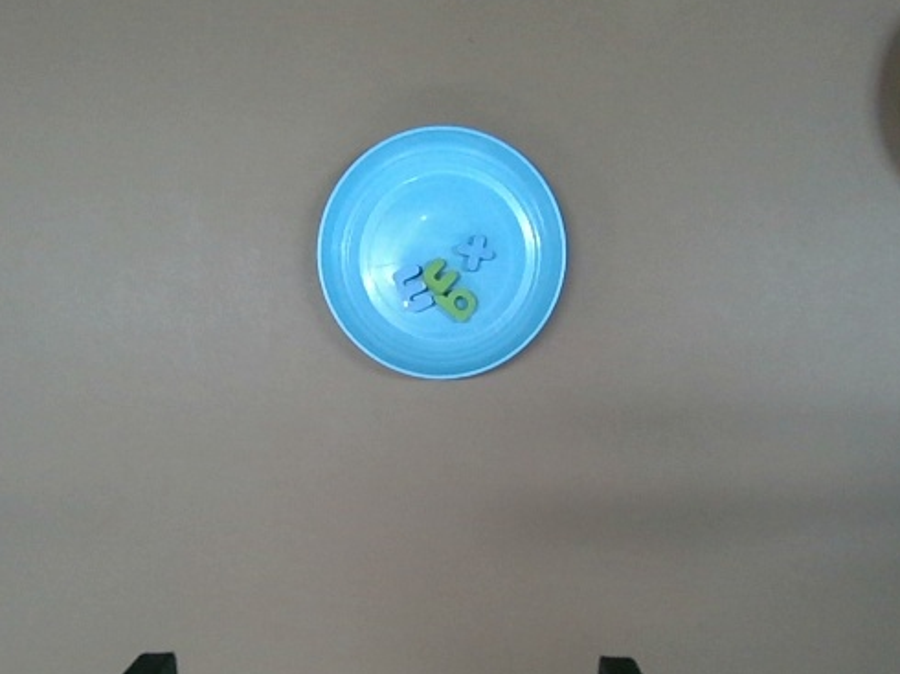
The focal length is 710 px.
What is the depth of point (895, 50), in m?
0.571
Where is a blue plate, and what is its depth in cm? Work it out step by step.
Pixel: (439, 228)
Opposite edges: (441, 127), (441, 377)
Apparent size = 377 - 127 = 250 px
Actual size ≈ 19.9 cm
Distance = focal length · actual size / apparent size = 710 · 19.9 / 250 = 56.5 cm
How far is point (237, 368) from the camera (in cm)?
60.7
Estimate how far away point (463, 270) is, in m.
0.590
